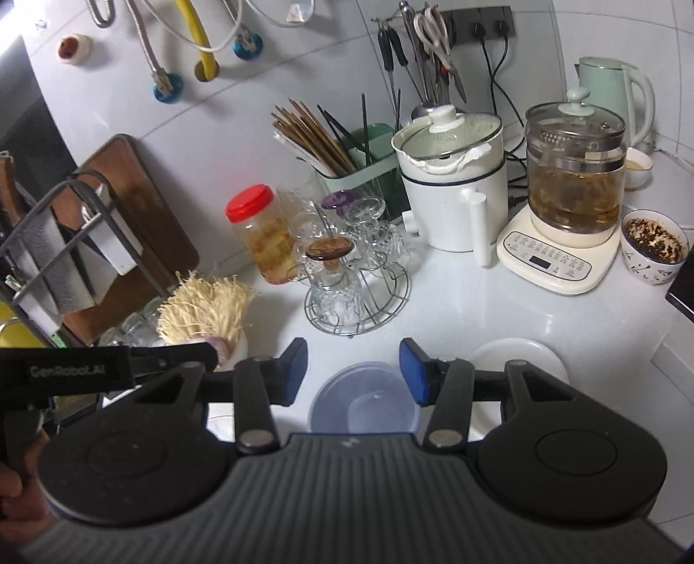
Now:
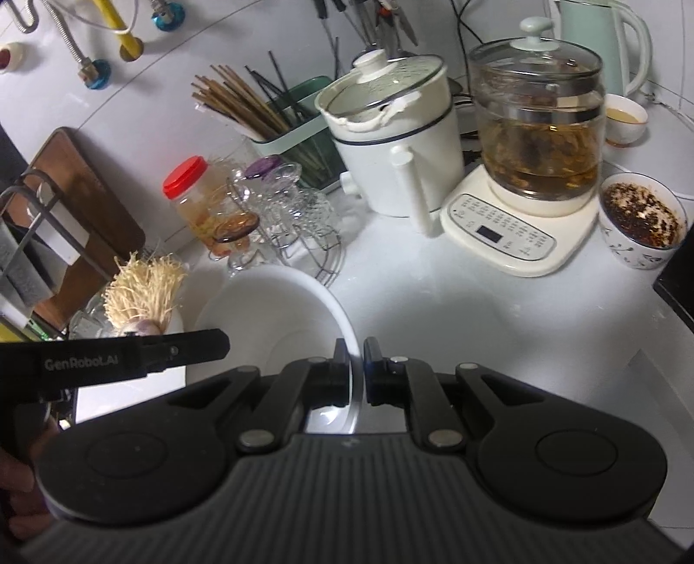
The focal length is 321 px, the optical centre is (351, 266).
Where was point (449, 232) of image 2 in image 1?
[505, 262]
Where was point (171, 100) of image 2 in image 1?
[241, 127]
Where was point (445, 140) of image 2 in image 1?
[500, 186]
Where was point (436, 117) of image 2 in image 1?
[496, 166]
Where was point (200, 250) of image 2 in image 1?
[255, 276]
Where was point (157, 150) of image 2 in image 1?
[221, 174]
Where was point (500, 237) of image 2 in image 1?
[549, 264]
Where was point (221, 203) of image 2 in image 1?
[299, 228]
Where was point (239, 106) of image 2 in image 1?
[314, 141]
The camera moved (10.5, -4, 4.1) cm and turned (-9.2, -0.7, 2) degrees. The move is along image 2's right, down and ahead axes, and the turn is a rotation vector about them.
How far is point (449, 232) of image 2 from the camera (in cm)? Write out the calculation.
In image 1: (505, 262)
Lens distortion: too large to triangulate
Depth by eye ~ 36.0 cm
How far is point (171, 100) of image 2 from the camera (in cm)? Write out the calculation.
In image 1: (241, 127)
Lens distortion: too large to triangulate
Depth by eye ~ 43.6 cm
